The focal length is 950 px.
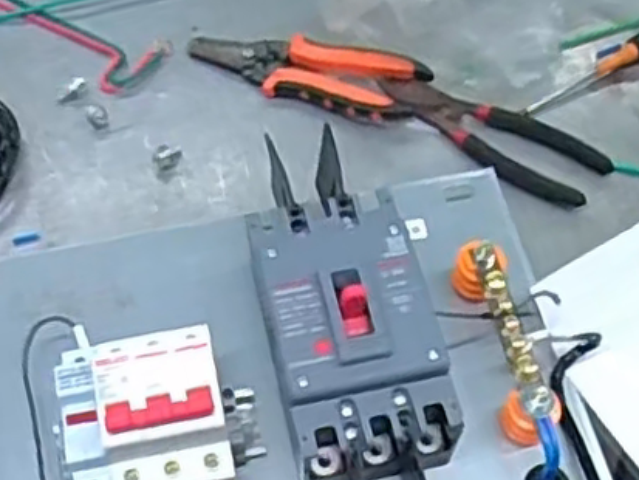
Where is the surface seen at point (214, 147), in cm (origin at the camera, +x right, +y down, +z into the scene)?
(-6.8, -5.9, 61.9)

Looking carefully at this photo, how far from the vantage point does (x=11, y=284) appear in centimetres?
51.4

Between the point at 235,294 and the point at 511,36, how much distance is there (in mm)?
266

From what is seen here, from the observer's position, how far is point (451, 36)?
0.64 m

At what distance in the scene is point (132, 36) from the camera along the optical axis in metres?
0.69

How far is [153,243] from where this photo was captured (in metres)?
0.52

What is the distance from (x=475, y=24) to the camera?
635 millimetres

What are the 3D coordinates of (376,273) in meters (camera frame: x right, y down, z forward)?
(0.027, 0.016, 0.448)

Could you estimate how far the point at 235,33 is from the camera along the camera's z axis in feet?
2.26

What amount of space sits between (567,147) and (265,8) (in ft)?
0.80

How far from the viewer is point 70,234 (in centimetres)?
57.5

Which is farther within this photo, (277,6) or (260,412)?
(277,6)

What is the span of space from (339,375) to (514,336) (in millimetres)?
102

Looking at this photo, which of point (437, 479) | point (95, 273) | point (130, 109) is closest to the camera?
point (437, 479)

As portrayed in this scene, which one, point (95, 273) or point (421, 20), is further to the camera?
point (421, 20)

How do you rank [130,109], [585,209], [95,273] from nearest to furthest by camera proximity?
[95,273]
[585,209]
[130,109]

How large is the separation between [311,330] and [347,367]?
24 millimetres

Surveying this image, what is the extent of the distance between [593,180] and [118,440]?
13.59 inches

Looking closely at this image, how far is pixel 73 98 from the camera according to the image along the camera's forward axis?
2.137 ft

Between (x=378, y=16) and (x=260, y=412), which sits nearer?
(x=260, y=412)

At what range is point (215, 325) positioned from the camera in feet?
1.64

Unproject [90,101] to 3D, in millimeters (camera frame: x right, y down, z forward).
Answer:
(-157, -95, 655)

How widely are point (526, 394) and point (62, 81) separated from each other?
39.2 cm
